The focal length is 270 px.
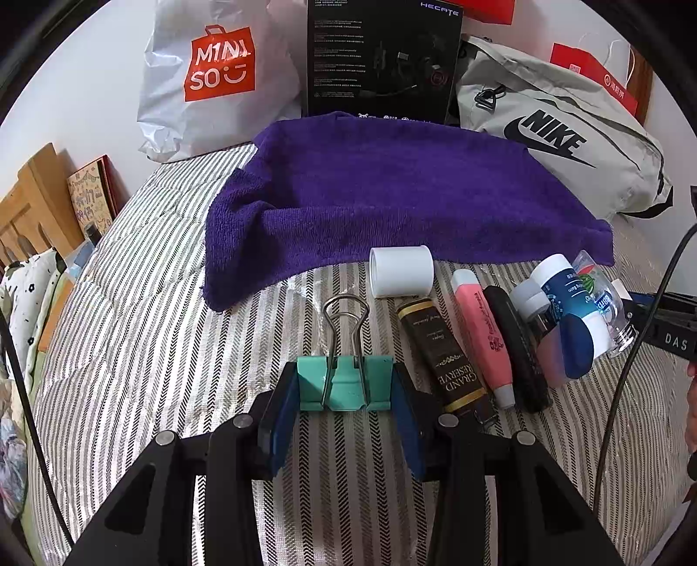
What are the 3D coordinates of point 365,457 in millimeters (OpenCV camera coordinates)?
(9, 67, 102)

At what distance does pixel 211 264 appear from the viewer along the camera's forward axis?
119mm

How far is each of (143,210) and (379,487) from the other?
31.7 centimetres

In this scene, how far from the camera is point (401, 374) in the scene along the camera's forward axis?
0.332 ft

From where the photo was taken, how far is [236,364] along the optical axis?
12.7cm

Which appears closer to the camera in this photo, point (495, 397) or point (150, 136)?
point (495, 397)

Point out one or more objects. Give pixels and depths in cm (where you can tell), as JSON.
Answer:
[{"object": "pink tube", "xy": [482, 335], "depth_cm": 12.8}, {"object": "white tape roll", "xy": [401, 271], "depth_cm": 13.5}, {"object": "black stick", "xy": [516, 344], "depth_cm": 12.3}, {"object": "black Hecate box", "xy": [379, 61]}, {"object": "teal binder clip", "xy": [344, 383], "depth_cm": 11.0}, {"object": "Miniso bag", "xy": [205, 74]}]

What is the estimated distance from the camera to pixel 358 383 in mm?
109

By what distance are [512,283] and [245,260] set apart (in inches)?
6.90

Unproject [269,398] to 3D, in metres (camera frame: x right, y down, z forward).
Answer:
(-0.026, 0.034, 0.087)

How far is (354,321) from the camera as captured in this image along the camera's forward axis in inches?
5.69

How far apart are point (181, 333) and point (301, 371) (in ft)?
0.268

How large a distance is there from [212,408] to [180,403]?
0.79 inches

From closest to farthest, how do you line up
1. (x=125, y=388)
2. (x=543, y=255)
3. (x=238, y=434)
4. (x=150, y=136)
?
1. (x=238, y=434)
2. (x=125, y=388)
3. (x=543, y=255)
4. (x=150, y=136)

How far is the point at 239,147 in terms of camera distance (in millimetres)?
295

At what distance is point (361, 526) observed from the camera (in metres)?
0.083

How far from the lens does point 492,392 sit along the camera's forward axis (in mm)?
120

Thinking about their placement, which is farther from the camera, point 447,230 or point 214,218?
point 447,230
